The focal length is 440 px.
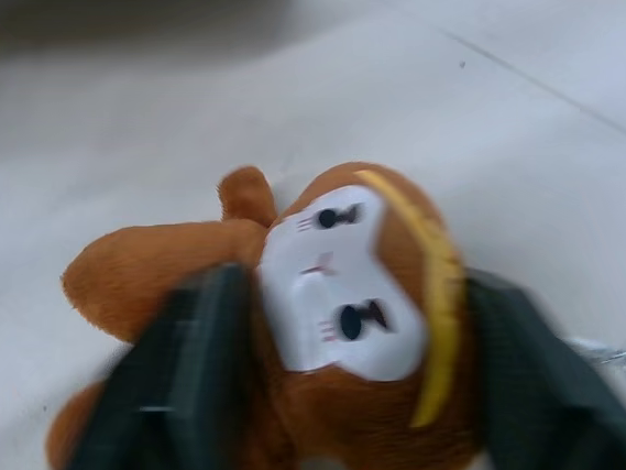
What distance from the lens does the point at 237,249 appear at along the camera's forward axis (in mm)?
102

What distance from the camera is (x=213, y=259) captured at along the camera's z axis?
99mm

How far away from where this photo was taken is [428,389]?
0.078 meters

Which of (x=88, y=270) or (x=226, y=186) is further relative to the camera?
(x=226, y=186)

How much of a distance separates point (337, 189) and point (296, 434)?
0.054 m

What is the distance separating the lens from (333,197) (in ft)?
0.339

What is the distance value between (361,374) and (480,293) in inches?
1.08

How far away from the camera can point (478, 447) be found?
0.259 ft

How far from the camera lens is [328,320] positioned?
8.4 centimetres

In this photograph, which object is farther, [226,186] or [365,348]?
[226,186]

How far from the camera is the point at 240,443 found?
0.260 feet

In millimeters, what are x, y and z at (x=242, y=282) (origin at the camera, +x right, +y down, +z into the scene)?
(-15, 10, 91)

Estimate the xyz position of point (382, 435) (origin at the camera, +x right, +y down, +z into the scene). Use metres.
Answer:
(0.012, 0.036, 0.078)

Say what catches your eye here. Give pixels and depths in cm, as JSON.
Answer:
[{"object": "monkey", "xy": [342, 288], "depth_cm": 8.6}]

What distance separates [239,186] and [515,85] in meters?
0.122

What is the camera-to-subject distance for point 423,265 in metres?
0.085

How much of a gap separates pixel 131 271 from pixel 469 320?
0.233 feet
